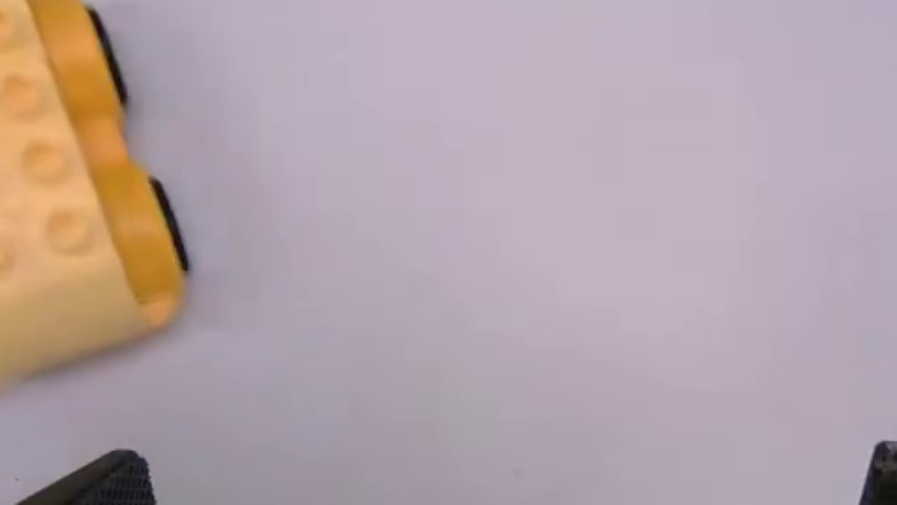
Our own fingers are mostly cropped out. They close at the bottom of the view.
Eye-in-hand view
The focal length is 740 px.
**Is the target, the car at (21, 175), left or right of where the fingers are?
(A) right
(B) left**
B

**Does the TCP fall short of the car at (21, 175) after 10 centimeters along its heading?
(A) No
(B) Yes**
A

